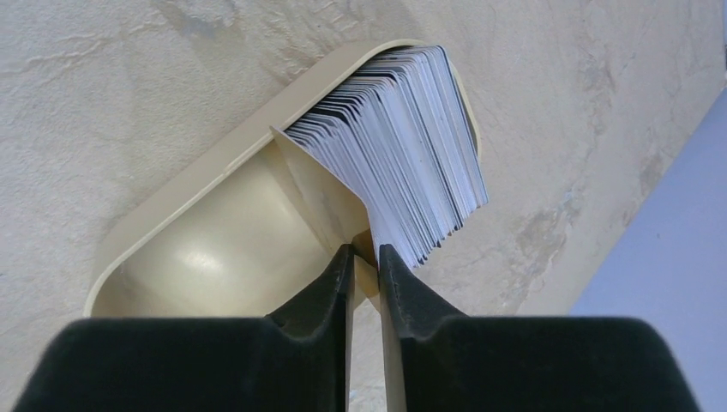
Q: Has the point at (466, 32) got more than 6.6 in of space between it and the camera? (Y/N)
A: Y
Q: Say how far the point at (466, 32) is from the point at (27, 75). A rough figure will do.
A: 21 cm
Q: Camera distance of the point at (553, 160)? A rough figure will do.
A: 31 cm
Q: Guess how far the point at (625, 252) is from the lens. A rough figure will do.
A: 45 cm
